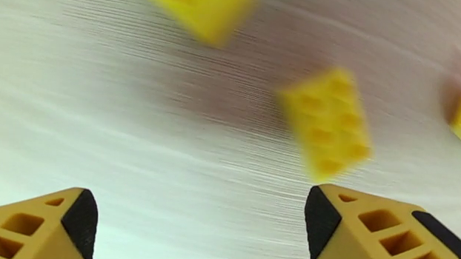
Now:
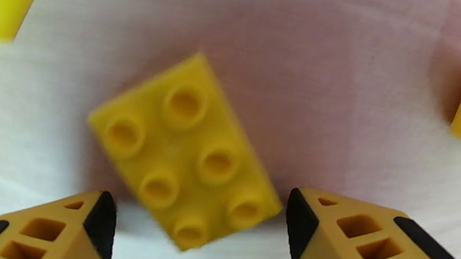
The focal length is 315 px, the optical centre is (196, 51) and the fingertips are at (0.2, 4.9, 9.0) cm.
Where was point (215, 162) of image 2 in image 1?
[348, 122]
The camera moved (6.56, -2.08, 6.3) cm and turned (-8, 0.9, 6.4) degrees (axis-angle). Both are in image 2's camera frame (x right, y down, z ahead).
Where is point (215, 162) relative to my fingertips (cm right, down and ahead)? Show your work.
Match in image 1: (348, 122)
Lens distortion: too large to triangulate
Depth by eye ≈ 7.2 cm
Right of the camera = (x - centre x) · depth / focal length = (215 - 196) · 7.2 / 315 = 0.4 cm
Down from the camera = (y - centre y) · depth / focal length = (162 - 51) · 7.2 / 315 = 2.5 cm
From the fingertips = (right, down, depth) - fingertips = (0.4, 2.5, 7.2) - (0.2, 4.9, 9.0) = (0.2, -2.4, -1.8) cm
Between the fingers? no
